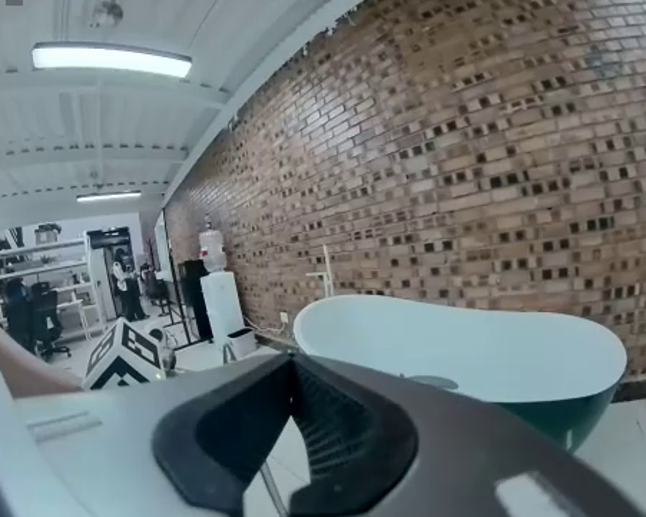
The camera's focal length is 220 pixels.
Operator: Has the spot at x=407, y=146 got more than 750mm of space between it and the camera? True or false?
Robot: True
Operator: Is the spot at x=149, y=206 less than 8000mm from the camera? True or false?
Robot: True
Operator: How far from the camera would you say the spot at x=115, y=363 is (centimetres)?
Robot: Somewhere near 12.9cm.
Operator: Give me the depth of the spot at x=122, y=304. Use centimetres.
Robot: That's 327.4cm.
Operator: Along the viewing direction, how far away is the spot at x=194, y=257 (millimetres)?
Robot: Approximately 3117mm.
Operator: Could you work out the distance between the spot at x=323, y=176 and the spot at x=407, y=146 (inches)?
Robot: Straight line: 21.5in.
